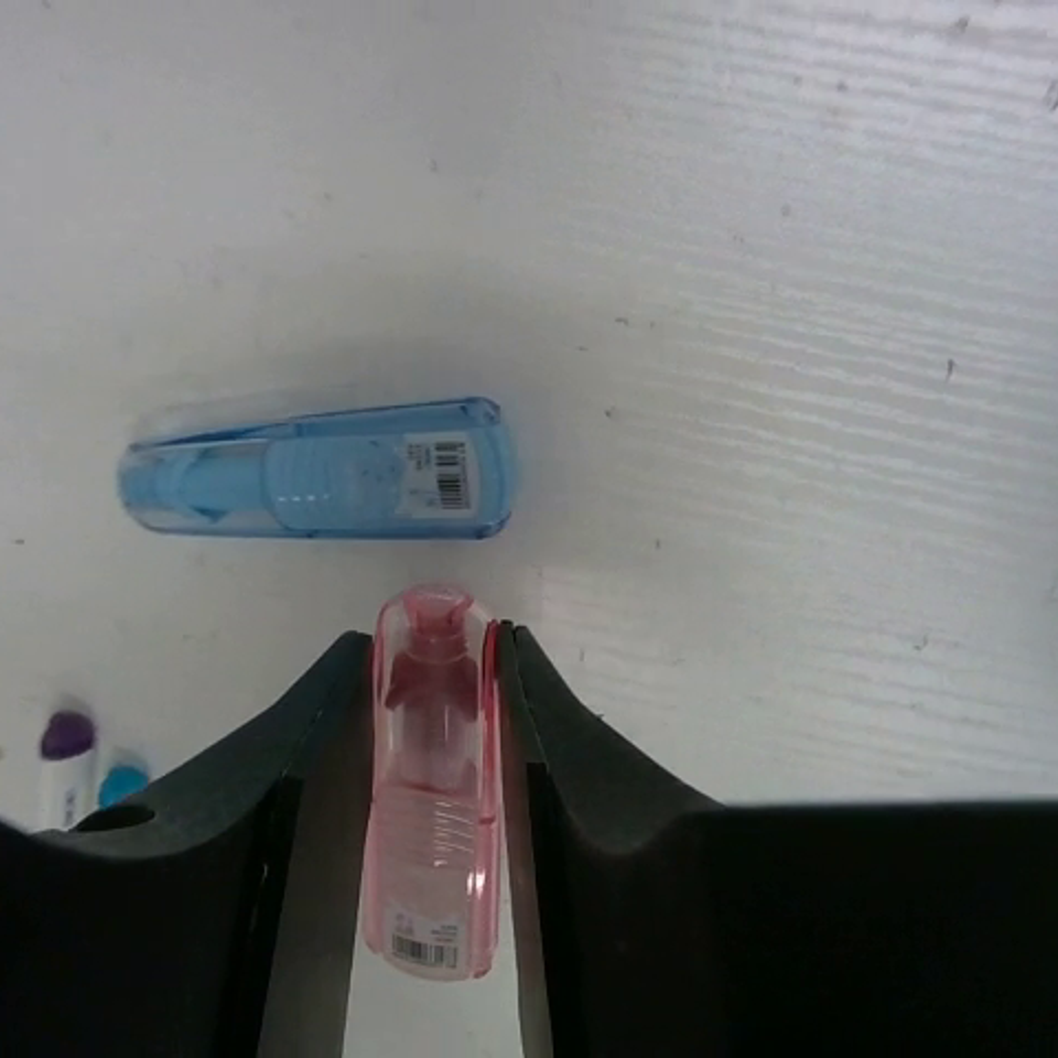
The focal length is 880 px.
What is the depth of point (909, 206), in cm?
14.6
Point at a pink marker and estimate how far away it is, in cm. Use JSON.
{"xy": [426, 818], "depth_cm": 15.3}
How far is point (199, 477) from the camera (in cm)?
17.9
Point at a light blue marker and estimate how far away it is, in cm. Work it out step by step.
Position in the image: (322, 468)
Edges: (317, 415), (317, 536)
Apparent size = 536 − 415 = 121 px
Actual size ≈ 2.4 cm
Distance = focal length × actual size ÷ apparent size = 880 × 2.4 ÷ 121 = 17.5 cm
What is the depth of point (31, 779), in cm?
23.1
